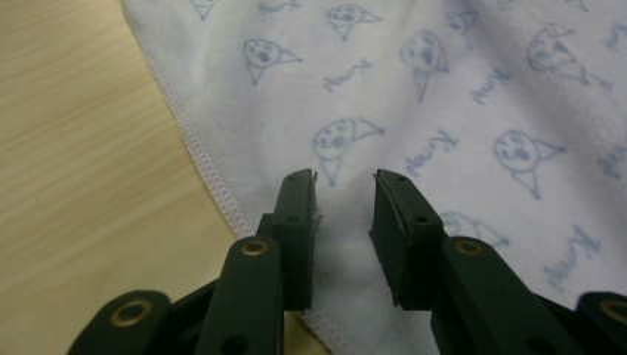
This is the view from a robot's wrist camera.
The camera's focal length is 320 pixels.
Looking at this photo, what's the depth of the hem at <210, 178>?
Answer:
about 10.7 cm
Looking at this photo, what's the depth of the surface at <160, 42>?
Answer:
about 15.7 cm
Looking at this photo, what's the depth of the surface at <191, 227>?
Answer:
about 11.4 cm
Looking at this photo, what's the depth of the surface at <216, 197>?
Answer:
about 10.7 cm
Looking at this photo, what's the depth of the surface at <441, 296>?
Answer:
about 7.3 cm
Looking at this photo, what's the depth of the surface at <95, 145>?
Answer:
about 12.9 cm
